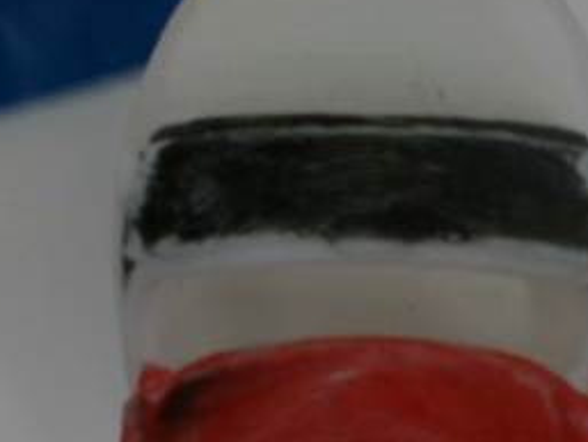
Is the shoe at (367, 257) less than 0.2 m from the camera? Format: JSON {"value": true}
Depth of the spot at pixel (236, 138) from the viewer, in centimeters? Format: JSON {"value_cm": 9.5}
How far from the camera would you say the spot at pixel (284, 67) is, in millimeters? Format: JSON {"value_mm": 99}
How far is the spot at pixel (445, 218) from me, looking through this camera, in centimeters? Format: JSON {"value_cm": 9.2}
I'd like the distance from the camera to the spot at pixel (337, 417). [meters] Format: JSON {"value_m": 0.086}
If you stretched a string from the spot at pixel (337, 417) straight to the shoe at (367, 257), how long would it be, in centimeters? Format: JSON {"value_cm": 1.4}
